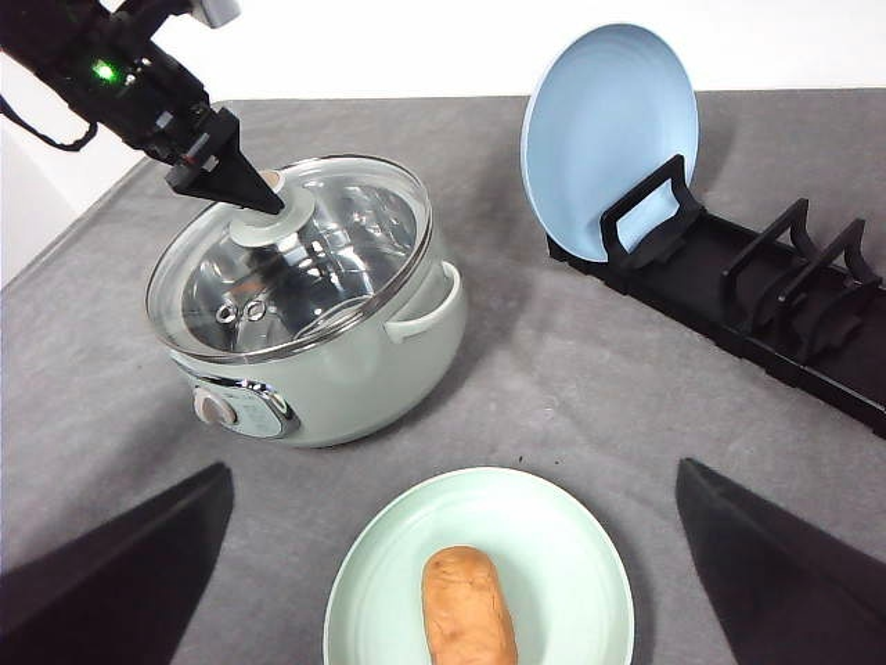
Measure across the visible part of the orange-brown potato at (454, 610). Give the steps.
Physical span: about 4.9 cm
Opposite edges: (424, 616), (504, 601)
Span in pixels = sqrt((504 - 424)^2 + (616 - 601)^2) = 81 px
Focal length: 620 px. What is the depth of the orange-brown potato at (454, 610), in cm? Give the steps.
Distance = focal length * physical span / span in pixels = 620 * 4.9 / 81 = 37.5 cm
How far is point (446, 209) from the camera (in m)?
0.723
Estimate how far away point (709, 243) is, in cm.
57.8
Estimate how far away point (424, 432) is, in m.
0.529
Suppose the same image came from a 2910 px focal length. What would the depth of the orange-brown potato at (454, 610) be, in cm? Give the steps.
Distance = focal length * physical span / span in pixels = 2910 * 4.9 / 81 = 176.0 cm
